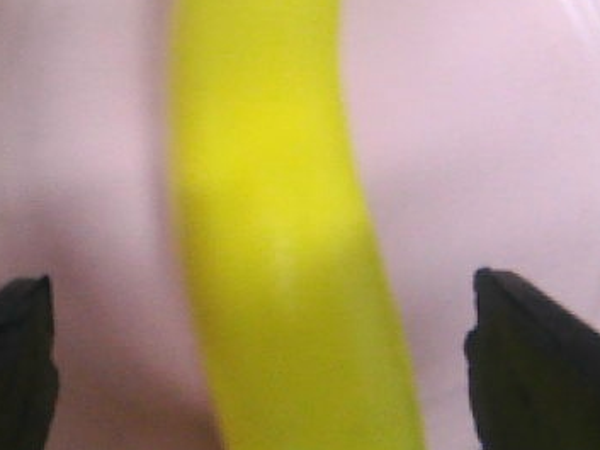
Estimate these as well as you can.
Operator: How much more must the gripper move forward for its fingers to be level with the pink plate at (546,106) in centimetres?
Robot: 10.7 centimetres
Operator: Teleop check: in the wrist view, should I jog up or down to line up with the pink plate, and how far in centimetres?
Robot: 0.3 centimetres up
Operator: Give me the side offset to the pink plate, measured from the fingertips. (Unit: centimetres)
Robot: 7.5 centimetres right
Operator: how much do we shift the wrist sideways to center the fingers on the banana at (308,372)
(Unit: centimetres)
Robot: 0.8 centimetres right
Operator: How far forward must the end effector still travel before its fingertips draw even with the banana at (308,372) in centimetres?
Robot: 1.8 centimetres
